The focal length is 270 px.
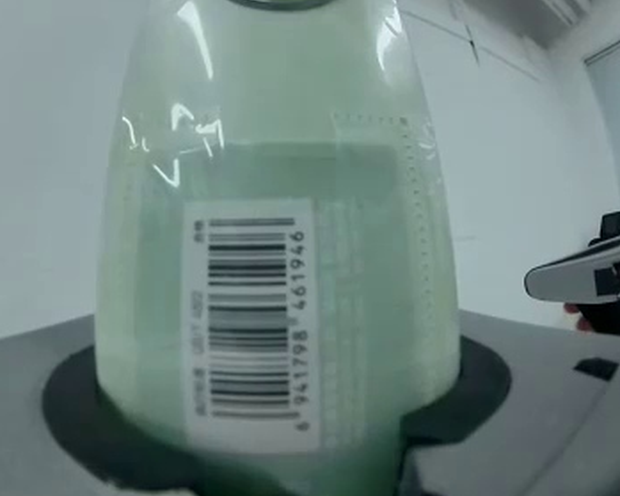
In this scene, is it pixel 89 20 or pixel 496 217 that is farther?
pixel 496 217

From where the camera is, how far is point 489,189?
44.41 inches

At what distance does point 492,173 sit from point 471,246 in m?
0.399

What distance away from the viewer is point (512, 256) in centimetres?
119.2

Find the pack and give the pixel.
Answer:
[281, 226]

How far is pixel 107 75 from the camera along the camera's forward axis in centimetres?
54.6

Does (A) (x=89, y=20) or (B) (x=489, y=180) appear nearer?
(A) (x=89, y=20)

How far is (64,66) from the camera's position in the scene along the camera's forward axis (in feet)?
1.598

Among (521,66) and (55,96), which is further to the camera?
(521,66)

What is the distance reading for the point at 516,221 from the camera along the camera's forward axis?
1.212 meters

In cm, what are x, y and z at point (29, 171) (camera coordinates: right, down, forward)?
(-77.0, -15.1, 49.2)

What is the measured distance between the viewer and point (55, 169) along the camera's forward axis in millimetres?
523

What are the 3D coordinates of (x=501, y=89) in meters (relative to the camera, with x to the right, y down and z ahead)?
(1.184, -0.846, 1.243)

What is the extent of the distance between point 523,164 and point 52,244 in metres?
2.060

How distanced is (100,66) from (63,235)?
51.9 centimetres

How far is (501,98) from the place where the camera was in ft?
4.046

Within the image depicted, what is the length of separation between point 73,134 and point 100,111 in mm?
103

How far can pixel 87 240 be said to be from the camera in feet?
1.886
